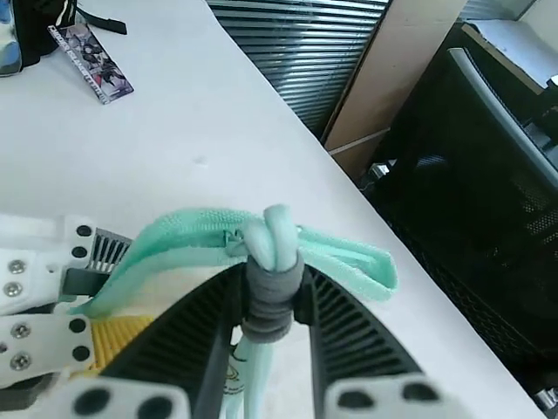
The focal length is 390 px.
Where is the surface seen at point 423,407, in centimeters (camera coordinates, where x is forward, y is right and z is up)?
(7.5, 2.5, -3.7)

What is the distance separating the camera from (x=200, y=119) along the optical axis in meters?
0.527

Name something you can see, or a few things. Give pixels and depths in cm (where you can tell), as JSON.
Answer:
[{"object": "pouch", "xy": [184, 236]}, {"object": "black mesh chair", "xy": [488, 175]}, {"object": "small printed card", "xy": [91, 65], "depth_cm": 46.8}]

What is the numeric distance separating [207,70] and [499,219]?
1.561ft

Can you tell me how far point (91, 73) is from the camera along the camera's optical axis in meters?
0.464

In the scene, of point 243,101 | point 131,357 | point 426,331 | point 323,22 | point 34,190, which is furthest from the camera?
point 323,22

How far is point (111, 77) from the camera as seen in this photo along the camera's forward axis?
1.586 feet

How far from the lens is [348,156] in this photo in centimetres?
156.5

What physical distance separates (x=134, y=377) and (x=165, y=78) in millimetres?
529

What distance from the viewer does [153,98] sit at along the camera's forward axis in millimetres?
514

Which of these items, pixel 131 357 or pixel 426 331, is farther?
pixel 426 331

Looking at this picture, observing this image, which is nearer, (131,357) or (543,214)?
(131,357)

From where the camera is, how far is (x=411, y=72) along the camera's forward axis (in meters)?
1.421

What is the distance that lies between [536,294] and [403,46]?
3.033 ft

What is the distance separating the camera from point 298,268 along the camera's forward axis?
12.4 cm

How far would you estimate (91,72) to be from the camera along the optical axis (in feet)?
1.524

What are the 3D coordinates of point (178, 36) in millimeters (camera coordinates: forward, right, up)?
(616, -173, 271)

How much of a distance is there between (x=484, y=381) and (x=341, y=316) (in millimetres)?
445
